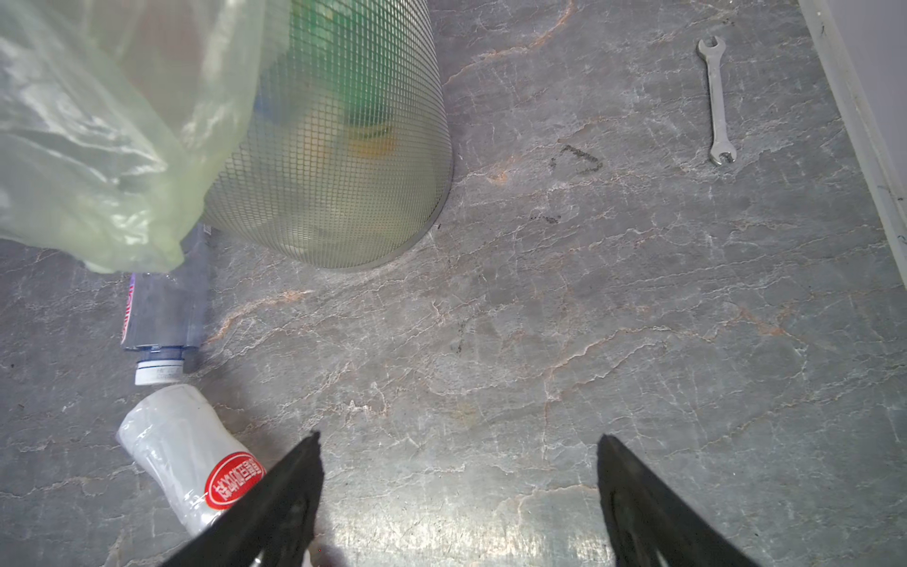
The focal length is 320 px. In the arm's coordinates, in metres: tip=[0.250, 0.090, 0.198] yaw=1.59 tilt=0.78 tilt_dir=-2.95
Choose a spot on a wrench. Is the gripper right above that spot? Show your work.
Wrench: pixel (716, 98)
Spot straight below the gripper: (492, 404)
Offset right in the image ~ 0.227 m
Offset up in the image ~ 0.261 m
Image right, in the arm's axes = (cos(yaw), sin(yaw)) = (cos(1.59), sin(1.59)) = (-0.019, 1.000)
Image up, in the arm's axes = (-sin(yaw), cos(yaw)) = (-1.000, -0.019)
Move = offset right * image right + offset up * image up = 0.227 * (-0.019, 1.000) + 0.261 * (-1.000, -0.019) = (-0.265, 0.222) m
Goal = tip + move = (0.250, 0.090) + (-0.265, 0.222) = (-0.015, 0.312) m
Distance to move = sqrt((-0.265)**2 + 0.222**2) = 0.346 m
Lined up (within 0.02 m)? 0.346 >= 0.02, so no
